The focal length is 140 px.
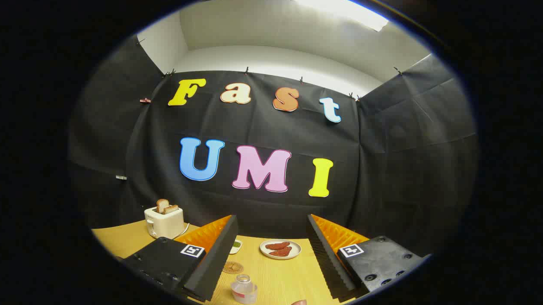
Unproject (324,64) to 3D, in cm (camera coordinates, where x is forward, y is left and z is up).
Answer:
(134.3, -64.1, 128.1)

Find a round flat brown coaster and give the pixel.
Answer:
(233,268)

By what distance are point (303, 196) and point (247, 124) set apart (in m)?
0.619

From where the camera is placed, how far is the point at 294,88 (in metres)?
0.996

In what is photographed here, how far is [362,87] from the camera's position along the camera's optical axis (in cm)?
129.6

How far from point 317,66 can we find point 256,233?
191.9 centimetres

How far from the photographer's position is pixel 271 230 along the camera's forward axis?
72.9 cm

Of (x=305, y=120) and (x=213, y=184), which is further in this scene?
(x=305, y=120)

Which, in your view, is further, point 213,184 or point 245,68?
point 245,68

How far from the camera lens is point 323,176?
84.5 cm

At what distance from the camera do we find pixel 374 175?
2.542 feet

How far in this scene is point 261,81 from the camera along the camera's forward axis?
0.973 metres

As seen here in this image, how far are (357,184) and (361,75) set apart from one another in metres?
1.754

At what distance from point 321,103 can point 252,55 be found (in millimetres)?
1054

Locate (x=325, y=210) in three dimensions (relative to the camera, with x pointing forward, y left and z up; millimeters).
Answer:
(791, -346, -423)

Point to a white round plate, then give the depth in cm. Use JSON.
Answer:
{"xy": [280, 249], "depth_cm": 47.2}

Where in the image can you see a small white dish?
(235, 246)

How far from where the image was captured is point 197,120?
850 mm

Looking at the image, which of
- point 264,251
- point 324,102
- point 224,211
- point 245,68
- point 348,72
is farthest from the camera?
point 348,72

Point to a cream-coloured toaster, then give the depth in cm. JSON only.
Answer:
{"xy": [164, 221], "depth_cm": 39.1}

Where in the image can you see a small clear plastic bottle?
(244, 289)

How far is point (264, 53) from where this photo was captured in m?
1.265
